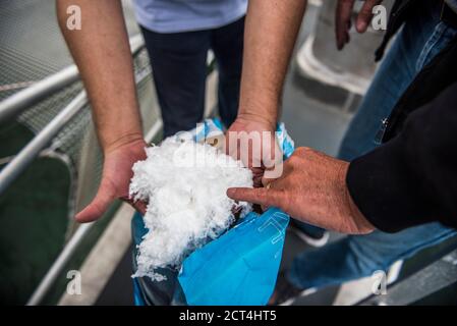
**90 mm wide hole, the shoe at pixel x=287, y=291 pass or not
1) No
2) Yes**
1

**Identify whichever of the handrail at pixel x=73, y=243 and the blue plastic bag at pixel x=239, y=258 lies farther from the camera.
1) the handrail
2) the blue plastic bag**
1

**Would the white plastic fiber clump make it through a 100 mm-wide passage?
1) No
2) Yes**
1

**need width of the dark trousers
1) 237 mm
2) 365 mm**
2

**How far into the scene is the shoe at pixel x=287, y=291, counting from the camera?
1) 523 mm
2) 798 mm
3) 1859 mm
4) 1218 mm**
4

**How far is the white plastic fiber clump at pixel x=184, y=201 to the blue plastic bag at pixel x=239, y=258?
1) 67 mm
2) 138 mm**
2

